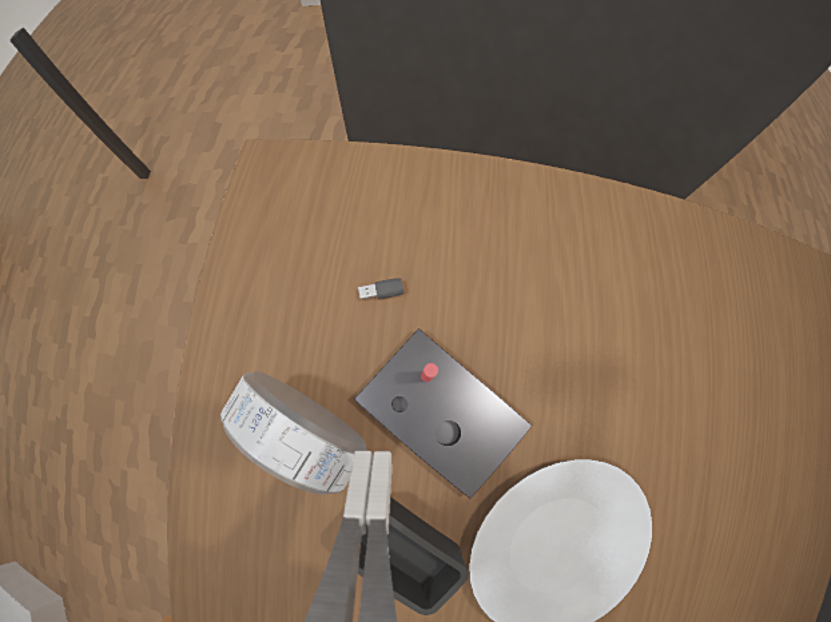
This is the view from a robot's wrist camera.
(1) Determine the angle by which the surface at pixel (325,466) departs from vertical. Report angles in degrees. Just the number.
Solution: 46
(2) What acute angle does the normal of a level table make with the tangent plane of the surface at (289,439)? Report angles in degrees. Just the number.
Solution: 77
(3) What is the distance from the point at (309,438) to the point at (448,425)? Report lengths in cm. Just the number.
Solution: 11
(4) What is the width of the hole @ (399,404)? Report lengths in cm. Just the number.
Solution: 1
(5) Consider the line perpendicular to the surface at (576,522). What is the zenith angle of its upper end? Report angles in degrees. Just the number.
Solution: 0
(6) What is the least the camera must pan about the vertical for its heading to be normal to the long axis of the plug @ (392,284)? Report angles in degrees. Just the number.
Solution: 12
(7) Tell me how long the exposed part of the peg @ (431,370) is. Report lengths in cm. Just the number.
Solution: 5
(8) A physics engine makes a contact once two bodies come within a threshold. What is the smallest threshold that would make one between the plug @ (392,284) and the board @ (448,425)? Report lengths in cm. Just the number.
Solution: 3
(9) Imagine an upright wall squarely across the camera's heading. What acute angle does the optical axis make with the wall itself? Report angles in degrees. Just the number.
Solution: 14
